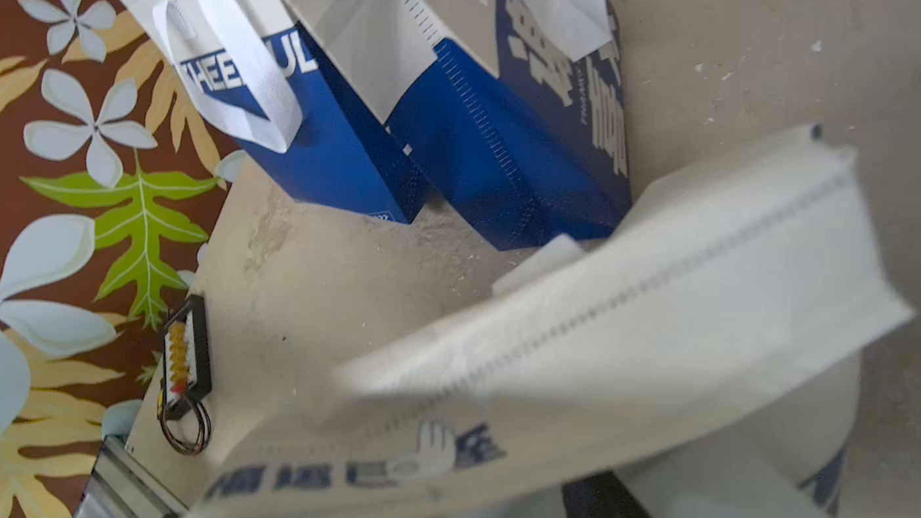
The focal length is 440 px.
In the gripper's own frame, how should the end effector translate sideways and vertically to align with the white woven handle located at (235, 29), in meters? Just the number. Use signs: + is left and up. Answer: (0.131, 0.062)
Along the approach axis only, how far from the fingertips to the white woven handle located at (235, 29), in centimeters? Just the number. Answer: 26.2
